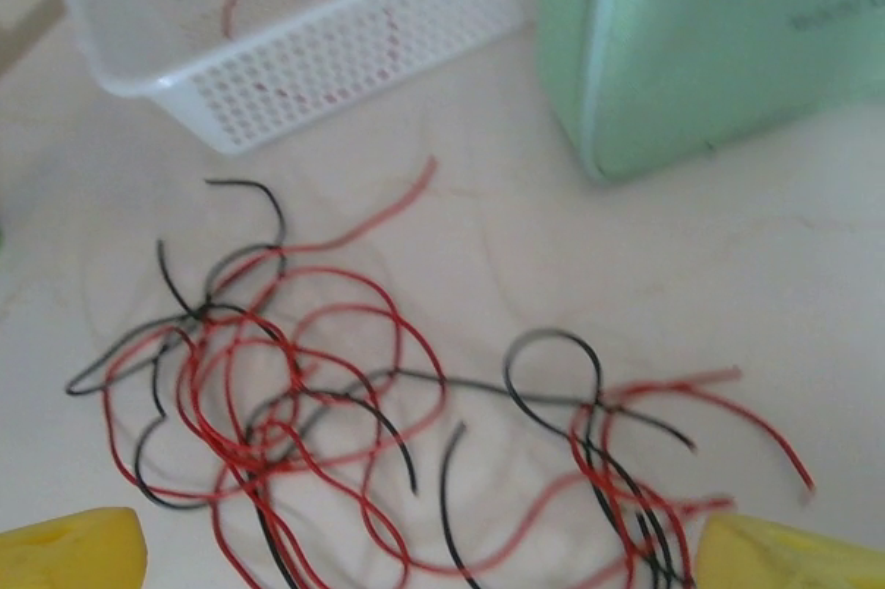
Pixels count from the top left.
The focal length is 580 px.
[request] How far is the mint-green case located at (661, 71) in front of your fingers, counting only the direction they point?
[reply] 9.6 inches
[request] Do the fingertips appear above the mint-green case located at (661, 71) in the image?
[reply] No
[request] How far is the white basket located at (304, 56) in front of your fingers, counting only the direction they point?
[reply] 12.8 inches
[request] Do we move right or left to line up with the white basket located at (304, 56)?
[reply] Left
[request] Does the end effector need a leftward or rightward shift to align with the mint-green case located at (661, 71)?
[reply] Right
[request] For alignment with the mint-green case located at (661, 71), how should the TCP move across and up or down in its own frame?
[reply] Right: 4.7 inches / up: 2.4 inches
